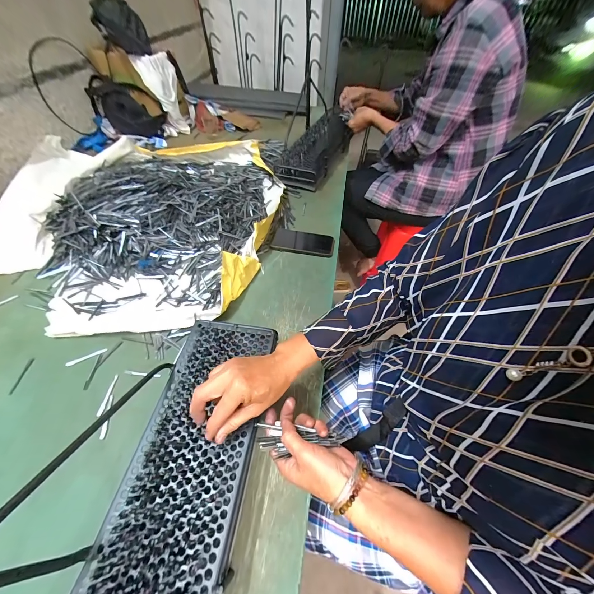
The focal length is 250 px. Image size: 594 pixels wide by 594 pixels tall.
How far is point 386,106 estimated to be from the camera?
1055 mm

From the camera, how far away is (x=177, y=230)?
0.658 m

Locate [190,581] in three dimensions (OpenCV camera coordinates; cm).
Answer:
(-10.8, 28.9, 25.4)

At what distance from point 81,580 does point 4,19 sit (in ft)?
4.959

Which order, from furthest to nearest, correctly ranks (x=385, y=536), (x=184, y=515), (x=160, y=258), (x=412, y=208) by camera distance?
(x=412, y=208), (x=160, y=258), (x=184, y=515), (x=385, y=536)

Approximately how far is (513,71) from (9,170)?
5.037 ft

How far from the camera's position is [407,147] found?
807 mm

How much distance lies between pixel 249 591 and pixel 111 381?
1.230 feet

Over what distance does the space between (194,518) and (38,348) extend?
462 mm

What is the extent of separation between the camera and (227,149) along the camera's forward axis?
0.922m

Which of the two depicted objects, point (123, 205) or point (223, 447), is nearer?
point (223, 447)

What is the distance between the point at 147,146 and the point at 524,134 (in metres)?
1.257

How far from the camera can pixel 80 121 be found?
1012 mm

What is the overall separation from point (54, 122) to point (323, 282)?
47.71 inches

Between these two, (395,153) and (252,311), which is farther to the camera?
(395,153)

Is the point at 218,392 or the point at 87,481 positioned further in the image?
the point at 87,481

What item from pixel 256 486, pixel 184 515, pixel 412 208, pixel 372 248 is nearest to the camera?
pixel 184 515

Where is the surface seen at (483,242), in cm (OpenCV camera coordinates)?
(18.5, -5.4, 24.8)

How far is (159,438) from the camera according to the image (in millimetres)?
330

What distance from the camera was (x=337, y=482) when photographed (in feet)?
0.864

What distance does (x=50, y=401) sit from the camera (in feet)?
1.423

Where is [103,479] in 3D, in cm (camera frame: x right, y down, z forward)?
(-28.6, 27.0, 37.0)

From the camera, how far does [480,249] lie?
252 mm
